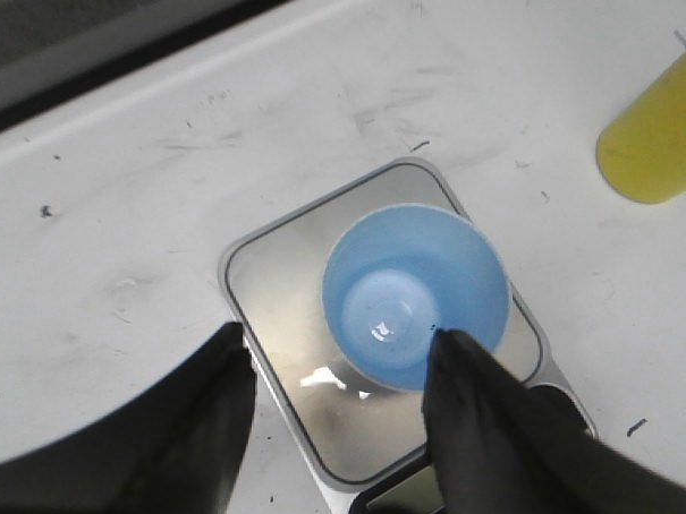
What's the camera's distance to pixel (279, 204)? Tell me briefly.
Estimated at 34.8 cm.

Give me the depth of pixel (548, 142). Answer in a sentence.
It's 37.0 cm away.

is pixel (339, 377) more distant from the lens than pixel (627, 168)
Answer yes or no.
no

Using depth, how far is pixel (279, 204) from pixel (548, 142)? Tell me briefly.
Straight line: 18.4 cm.

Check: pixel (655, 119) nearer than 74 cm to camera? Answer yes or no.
yes

